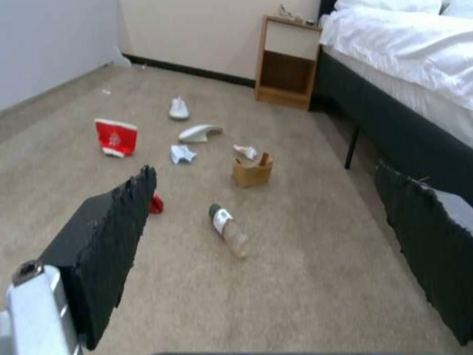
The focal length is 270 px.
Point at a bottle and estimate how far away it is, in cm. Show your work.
Position in the image: (227, 227)
Opposite edges: (211, 205), (244, 251)
Apparent size = √((244 - 211)² + (251 - 205)²) = 57 px
True size ≈ 16.0 cm
Depth = focal length × true size / apparent size = 270 × 16.0 / 57 = 75.8 cm
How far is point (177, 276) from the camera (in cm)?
68.5
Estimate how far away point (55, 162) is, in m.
0.974
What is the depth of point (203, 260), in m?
0.743
